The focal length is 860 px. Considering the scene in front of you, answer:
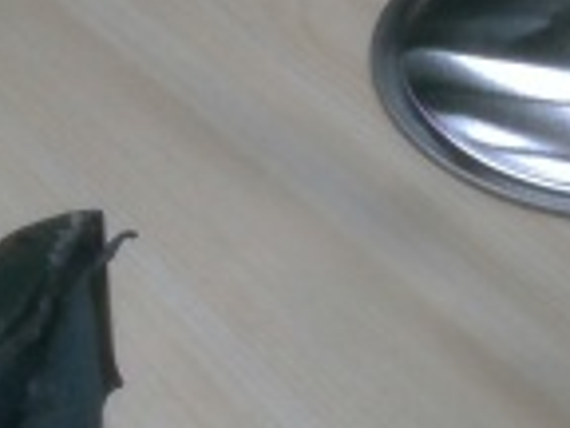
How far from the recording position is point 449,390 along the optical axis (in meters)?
0.209

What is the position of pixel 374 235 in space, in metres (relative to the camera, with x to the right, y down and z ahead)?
(0.025, 0.006, 0.242)

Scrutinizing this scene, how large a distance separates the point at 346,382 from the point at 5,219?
117 millimetres

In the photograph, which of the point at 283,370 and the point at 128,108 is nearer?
the point at 283,370

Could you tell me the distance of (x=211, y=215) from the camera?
0.830ft

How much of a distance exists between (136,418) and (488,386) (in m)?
0.086

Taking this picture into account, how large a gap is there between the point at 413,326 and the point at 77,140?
0.127 metres

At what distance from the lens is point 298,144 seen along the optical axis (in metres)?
0.268

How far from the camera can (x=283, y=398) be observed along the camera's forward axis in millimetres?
213

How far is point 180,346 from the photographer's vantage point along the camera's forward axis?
0.739 feet

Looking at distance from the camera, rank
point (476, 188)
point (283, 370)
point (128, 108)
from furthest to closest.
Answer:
point (128, 108), point (476, 188), point (283, 370)

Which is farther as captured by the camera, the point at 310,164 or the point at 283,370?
the point at 310,164

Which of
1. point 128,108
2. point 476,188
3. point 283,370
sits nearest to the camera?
point 283,370

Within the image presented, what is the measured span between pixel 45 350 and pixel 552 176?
0.638 feet

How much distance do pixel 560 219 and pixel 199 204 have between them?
0.104 metres

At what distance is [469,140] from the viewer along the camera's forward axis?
258mm

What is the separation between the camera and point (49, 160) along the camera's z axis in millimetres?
274

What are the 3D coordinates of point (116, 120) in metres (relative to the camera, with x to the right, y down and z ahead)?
(-0.055, -0.030, 0.283)

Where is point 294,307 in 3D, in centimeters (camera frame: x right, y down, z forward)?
(0.3, 2.5, 22.9)

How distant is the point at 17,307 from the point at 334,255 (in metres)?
0.166

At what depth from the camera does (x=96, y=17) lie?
0.322 m

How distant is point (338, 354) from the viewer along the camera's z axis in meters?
0.219
